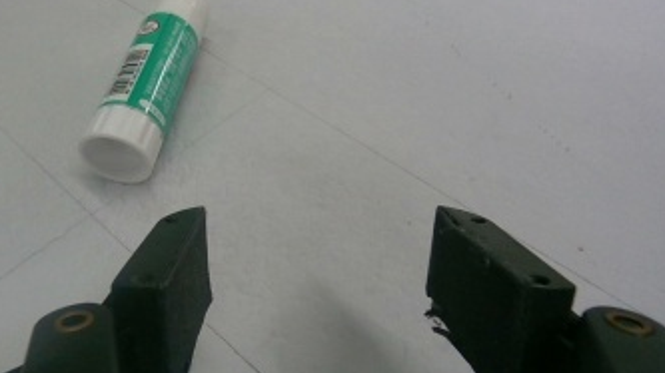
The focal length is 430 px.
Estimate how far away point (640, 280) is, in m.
0.145
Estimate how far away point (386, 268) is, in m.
0.143
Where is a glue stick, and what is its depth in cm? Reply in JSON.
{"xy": [132, 118], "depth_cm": 14.5}
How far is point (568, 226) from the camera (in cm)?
15.6
